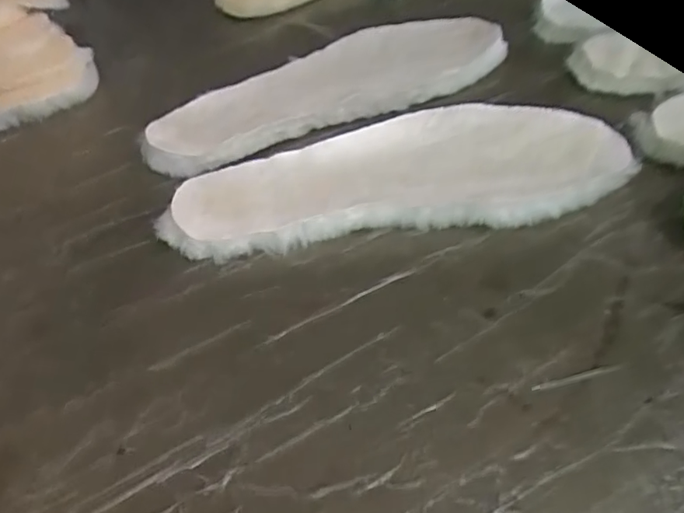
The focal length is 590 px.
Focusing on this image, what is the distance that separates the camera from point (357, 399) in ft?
0.913

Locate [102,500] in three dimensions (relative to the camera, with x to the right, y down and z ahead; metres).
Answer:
(-0.104, 0.106, 0.254)

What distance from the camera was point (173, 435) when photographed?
274 mm

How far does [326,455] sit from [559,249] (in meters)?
0.174

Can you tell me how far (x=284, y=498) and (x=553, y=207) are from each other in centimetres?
21.8

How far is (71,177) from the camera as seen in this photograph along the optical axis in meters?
0.415

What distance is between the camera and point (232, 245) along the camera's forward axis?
0.339m

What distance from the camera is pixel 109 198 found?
1.285ft

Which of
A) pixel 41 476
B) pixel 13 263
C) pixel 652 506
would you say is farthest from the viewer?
pixel 13 263

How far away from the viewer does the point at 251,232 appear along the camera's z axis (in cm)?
33.6

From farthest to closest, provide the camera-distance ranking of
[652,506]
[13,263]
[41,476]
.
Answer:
1. [13,263]
2. [41,476]
3. [652,506]

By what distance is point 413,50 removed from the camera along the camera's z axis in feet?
1.461

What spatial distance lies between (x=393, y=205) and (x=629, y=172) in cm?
14.5

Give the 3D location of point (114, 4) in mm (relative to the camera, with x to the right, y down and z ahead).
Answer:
(-231, -256, 594)

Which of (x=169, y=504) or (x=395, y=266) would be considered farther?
(x=395, y=266)

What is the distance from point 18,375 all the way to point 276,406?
0.139m

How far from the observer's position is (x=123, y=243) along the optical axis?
36.2cm

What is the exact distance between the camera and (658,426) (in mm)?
257

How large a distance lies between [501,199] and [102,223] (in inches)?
9.87

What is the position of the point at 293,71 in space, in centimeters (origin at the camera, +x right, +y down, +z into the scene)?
(-3.8, -14.7, 46.3)

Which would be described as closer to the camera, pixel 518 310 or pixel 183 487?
pixel 183 487

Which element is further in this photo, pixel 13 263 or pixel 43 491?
pixel 13 263

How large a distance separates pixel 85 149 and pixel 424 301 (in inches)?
11.14
